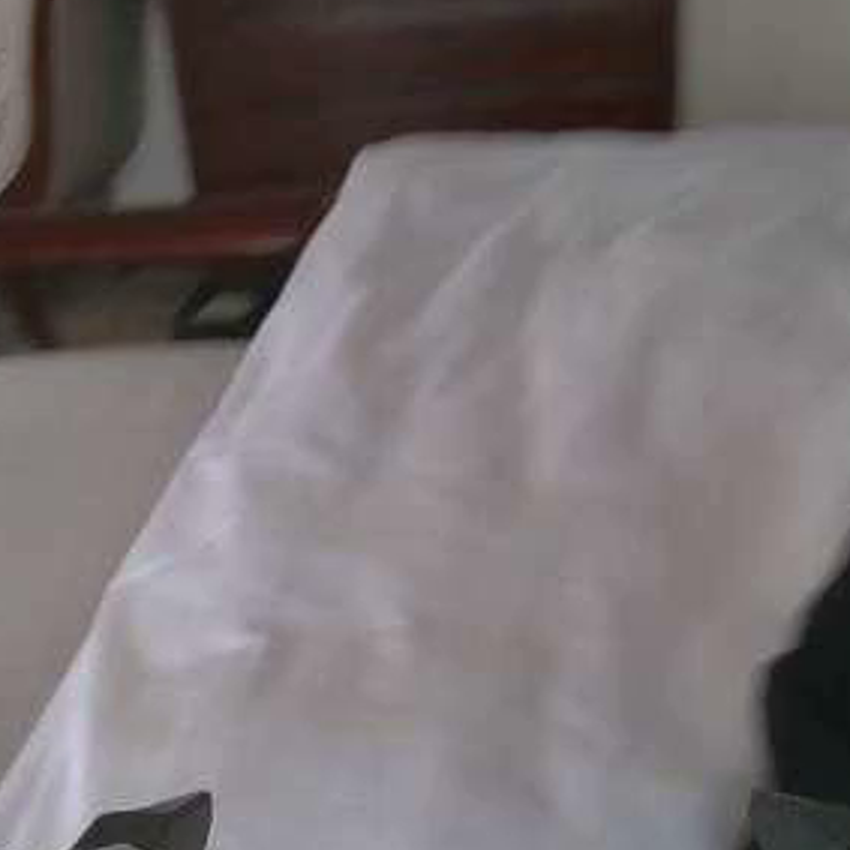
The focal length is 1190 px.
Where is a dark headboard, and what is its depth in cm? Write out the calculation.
Position in the image: (343, 19)
Edges: (176, 47), (673, 10)
Apparent span = √((673 - 176)² + (47 - 10)²) = 498 px
True span ≈ 108.9 cm
Distance = focal length × true span / apparent span = 1190 × 108.9 / 498 = 260.2 cm
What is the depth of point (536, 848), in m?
0.365
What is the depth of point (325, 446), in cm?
67.4
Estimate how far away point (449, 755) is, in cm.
40.7
